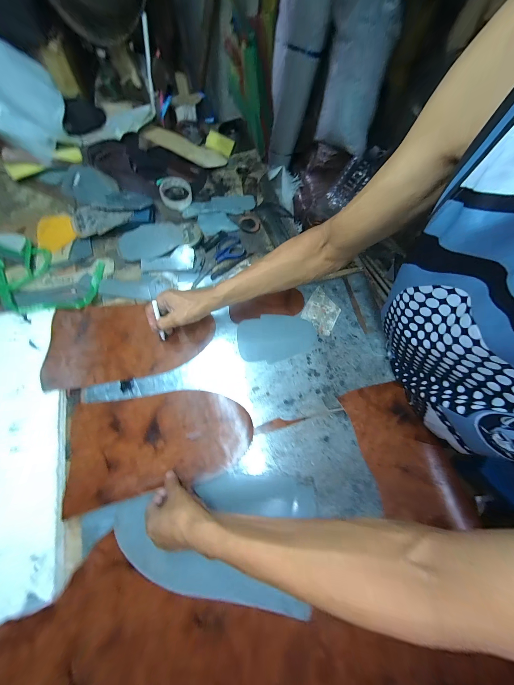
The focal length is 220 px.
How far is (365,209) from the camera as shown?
0.27m

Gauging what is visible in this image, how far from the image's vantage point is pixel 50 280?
0.52 meters

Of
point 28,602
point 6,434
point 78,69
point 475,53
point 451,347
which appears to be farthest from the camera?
point 78,69

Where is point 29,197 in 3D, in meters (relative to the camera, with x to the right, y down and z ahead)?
(-0.638, -0.407, 0.617)

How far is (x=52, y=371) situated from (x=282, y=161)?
6.831 feet

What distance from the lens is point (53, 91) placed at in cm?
57.0

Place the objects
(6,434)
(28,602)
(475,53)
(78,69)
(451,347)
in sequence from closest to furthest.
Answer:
(475,53) → (451,347) → (28,602) → (6,434) → (78,69)

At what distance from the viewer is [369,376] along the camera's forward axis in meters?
0.44

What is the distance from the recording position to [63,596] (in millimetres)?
326

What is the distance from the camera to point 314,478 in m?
0.39

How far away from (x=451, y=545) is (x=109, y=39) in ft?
3.93

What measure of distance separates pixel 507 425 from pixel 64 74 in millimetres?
1205

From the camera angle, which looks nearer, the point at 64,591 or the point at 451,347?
the point at 451,347

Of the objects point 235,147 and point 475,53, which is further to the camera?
point 235,147

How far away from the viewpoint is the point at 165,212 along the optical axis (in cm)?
63.5

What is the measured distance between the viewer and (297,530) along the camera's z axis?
9.32 inches

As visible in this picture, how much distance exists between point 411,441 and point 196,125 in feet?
3.50

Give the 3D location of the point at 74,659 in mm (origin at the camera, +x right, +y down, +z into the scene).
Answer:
(-247, 430, 299)

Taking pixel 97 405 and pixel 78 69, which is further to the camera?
pixel 78 69

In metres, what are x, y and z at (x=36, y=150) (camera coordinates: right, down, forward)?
(-0.610, -0.531, 0.609)

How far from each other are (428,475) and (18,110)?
1.26 metres

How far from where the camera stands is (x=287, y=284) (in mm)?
397

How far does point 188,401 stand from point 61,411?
0.760 ft
